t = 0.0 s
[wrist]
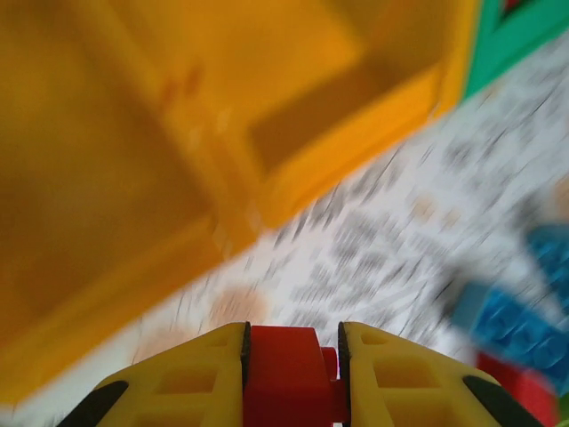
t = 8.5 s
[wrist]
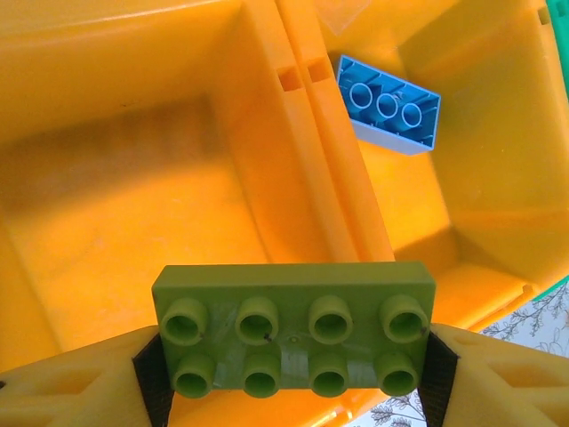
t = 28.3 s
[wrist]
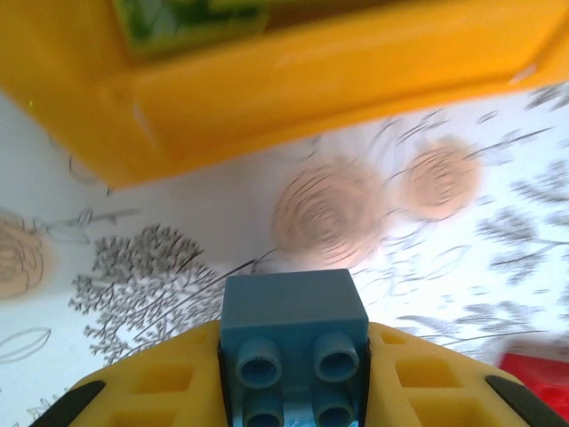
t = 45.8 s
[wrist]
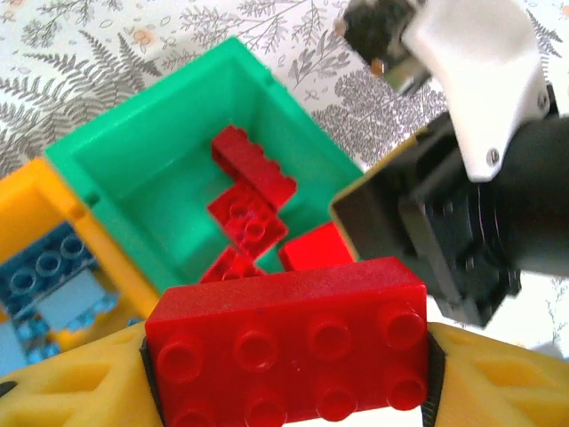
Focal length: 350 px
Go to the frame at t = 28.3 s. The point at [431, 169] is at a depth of 121 mm.
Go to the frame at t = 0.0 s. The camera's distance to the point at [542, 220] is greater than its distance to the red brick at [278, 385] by 135 mm.
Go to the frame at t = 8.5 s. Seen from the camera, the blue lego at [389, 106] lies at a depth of 181 mm.
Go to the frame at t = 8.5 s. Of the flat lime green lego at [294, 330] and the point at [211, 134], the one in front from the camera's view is the flat lime green lego at [294, 330].
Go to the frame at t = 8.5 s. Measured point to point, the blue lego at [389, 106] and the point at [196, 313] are 150 mm apart.
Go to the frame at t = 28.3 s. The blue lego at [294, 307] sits 82 mm from the camera.
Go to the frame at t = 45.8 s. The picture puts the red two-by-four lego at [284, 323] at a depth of 77 mm.
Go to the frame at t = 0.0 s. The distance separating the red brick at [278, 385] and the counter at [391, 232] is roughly 137 mm.
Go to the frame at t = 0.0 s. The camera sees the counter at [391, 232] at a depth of 196 mm.
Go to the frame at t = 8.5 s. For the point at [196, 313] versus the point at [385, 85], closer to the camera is the point at [196, 313].
